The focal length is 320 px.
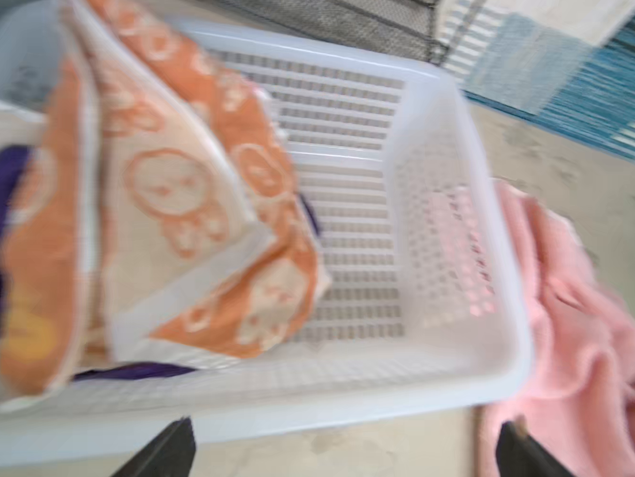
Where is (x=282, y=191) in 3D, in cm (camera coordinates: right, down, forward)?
(-2.7, -3.5, 25.5)

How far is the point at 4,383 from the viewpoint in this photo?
0.563ft

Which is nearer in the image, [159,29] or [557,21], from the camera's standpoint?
[159,29]

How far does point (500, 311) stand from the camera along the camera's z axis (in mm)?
216

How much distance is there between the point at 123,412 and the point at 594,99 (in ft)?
2.05

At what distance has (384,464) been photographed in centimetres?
26.1

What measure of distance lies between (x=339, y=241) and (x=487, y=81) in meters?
0.34

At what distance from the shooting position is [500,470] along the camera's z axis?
8.8 centimetres

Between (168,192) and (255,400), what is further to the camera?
(168,192)

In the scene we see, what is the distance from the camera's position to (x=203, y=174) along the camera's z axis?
21.1 centimetres

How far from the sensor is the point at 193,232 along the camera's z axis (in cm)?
19.6

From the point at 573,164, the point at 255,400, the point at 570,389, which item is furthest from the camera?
the point at 573,164

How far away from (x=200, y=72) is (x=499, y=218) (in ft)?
0.79

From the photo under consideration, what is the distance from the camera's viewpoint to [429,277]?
11.32 inches

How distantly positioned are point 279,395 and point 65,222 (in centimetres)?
12.9

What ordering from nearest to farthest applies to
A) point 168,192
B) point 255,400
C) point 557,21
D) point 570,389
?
point 255,400 < point 168,192 < point 570,389 < point 557,21

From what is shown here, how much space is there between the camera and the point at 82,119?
0.18 m

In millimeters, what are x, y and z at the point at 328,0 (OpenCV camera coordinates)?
(15, -273, 381)

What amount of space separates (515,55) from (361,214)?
313 millimetres

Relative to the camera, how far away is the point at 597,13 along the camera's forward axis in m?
0.34

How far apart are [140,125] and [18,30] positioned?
111mm

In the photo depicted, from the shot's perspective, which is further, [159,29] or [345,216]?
[345,216]

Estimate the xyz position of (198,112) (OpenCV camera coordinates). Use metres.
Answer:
(-0.081, -0.082, 0.226)
